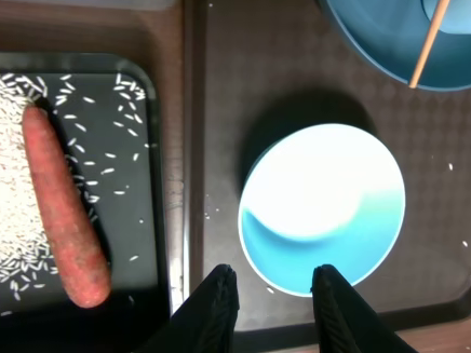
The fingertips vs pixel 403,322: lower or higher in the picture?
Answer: In the picture, the fingertips appear higher than pixel 403,322.
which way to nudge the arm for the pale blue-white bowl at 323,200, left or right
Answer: Should be right.
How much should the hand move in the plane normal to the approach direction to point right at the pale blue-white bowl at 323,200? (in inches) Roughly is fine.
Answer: Move the gripper 2 in to the right and 3 in down.
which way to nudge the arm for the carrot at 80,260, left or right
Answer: Should be left.
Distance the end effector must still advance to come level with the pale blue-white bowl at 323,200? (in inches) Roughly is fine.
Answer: Looks like 6 in.
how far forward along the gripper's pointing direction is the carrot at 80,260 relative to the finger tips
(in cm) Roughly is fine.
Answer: Something like 9 cm.
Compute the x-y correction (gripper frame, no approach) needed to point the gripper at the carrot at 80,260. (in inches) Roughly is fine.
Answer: Aligning the claw with the carrot at 80,260 in the gripper frame takes 5 in to the left and 3 in down.
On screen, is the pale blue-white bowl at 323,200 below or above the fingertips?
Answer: The pale blue-white bowl at 323,200 appears above the fingertips in the image.
